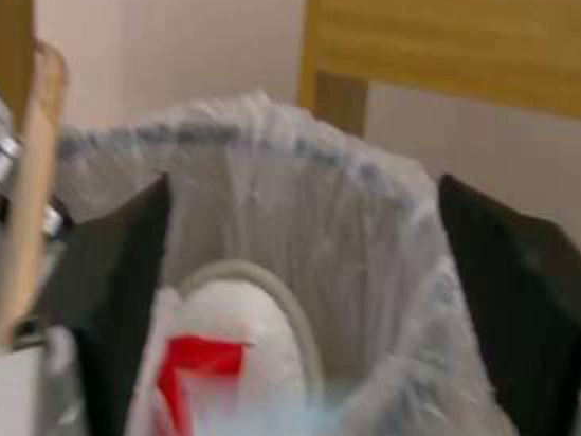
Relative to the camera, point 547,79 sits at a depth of 17 inches.
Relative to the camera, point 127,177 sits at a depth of 10 inches.
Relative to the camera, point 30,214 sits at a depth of 7 inches.
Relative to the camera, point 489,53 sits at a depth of 17 inches.
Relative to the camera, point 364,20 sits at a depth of 18 inches.
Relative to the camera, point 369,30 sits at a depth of 18 inches.
